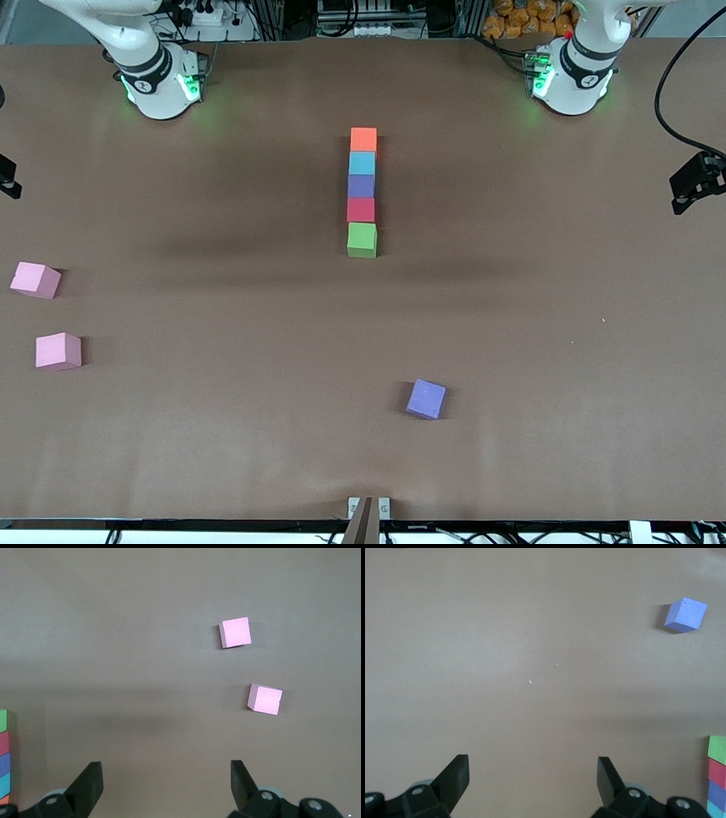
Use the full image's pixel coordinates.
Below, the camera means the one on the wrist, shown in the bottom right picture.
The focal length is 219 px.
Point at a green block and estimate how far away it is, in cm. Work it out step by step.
Location: (717, 747)
Opposite edges: (716, 735), (716, 760)
Size in pixels = 760 - 735 = 25 px
Real size ≈ 6.6 cm
Depth = focal length * real size / size in pixels = 219 * 6.6 / 25 = 57.8 cm
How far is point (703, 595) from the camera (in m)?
0.573
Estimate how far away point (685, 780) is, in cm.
61.3
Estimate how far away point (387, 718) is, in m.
0.640
